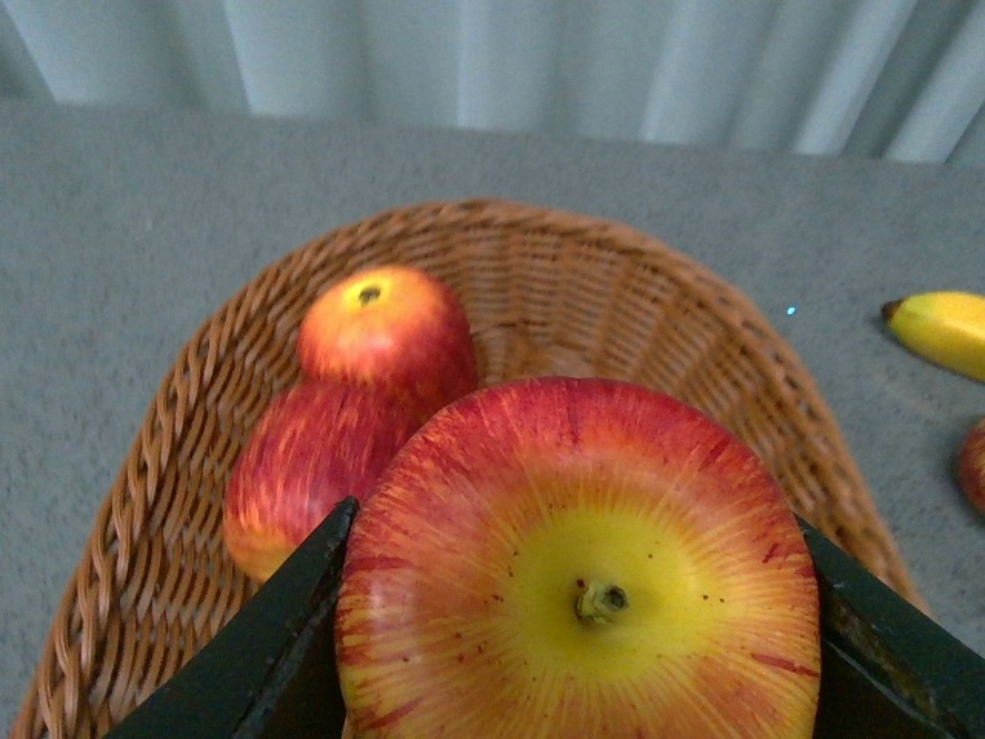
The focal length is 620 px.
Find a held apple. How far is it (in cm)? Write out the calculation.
Location: (577, 571)
Endpoints: (347, 558), (808, 558)
Span in pixels = 808 − 347 = 461 px
Physical span ≈ 5.6 cm
Distance = focal length × physical span / span in pixels = 620 × 5.6 / 461 = 7.5 cm
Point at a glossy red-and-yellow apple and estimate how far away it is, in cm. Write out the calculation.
Location: (577, 539)
Endpoints: (347, 558), (810, 558)
Span in pixels = 810 − 347 = 463 px
Physical span ≈ 5.7 cm
Distance = focal length × physical span / span in pixels = 620 × 5.7 / 463 = 7.6 cm
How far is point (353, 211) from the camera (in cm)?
39.1
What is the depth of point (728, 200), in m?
0.420
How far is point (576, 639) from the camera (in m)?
0.071
